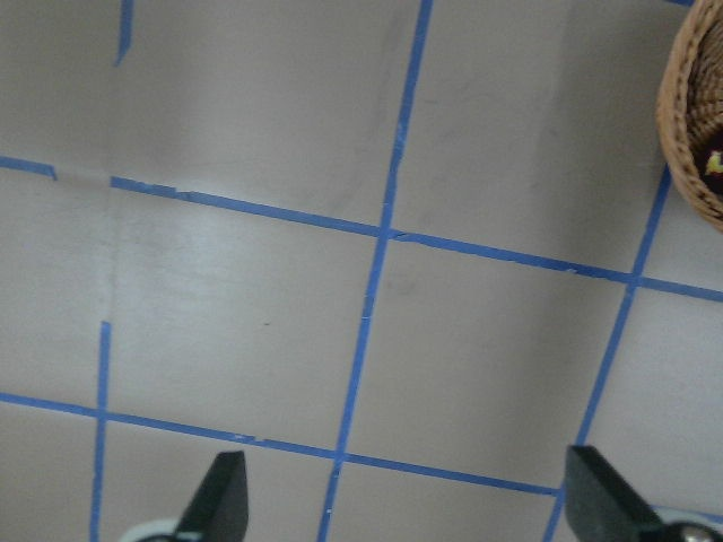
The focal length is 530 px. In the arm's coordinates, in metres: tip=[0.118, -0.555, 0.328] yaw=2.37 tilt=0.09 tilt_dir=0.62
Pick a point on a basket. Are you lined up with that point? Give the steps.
Basket: at (681, 81)
Spot straight below the gripper: (383, 262)
Gap right in the image ≈ 0.213 m
Gap up in the image ≈ 0.142 m
Image right, in the arm's axes = (cos(yaw), sin(yaw)) = (cos(2.37), sin(2.37)) = (-0.717, 0.697)
Image up, in the arm's axes = (-sin(yaw), cos(yaw)) = (-0.697, -0.717)
Move = gap right × image right + gap up × image up = 0.213 × (-0.717, 0.697) + 0.142 × (-0.697, -0.717) = (-0.252, 0.047) m
Target = tip + move = (0.118, -0.555) + (-0.252, 0.047) = (-0.134, -0.508) m
Length of the move = √((-0.252)² + 0.047²) = 0.256 m
Lined up (within 0.02 m)? 0.256 ≥ 0.02, so no
